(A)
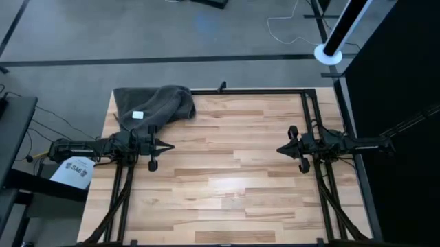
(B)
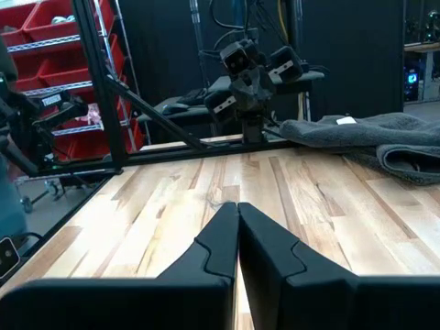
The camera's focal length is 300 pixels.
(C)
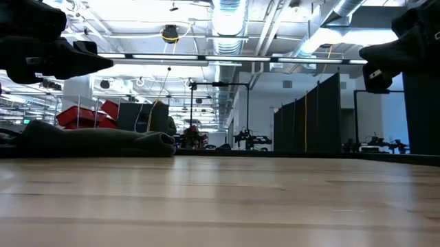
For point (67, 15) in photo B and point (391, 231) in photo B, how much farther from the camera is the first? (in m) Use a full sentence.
Along the depth axis, point (67, 15) in photo B lies beyond point (391, 231) in photo B by 2.12 m.
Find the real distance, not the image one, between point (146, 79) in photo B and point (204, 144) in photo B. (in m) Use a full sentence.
The direct distance between point (146, 79) in photo B and point (204, 144) in photo B works out to 2.28 m.
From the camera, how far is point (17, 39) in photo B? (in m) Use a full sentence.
The distance from the camera to point (17, 39) in photo B is 2.28 m.
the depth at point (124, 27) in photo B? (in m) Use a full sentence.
Seen from the camera, point (124, 27) in photo B lies at a depth of 2.66 m.
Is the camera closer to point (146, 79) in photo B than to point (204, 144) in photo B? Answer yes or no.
No.
